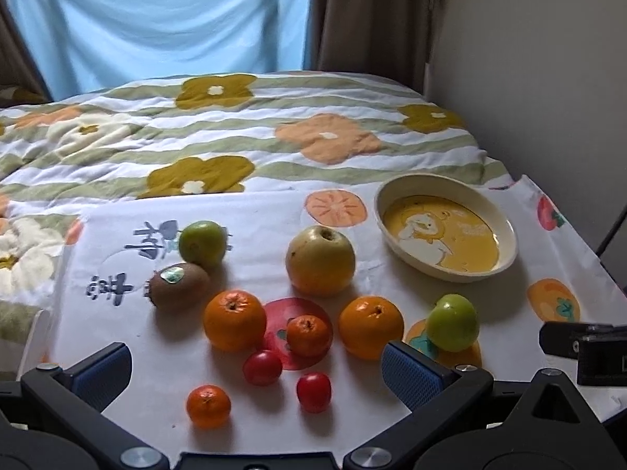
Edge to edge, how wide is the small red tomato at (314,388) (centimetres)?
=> 2.8 cm.
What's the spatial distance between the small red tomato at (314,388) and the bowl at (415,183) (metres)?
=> 0.338 m.
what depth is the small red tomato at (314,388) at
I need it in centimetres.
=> 29.8 cm.
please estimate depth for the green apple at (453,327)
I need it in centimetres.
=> 31.8 cm.
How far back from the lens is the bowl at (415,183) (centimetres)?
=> 50.1 cm.
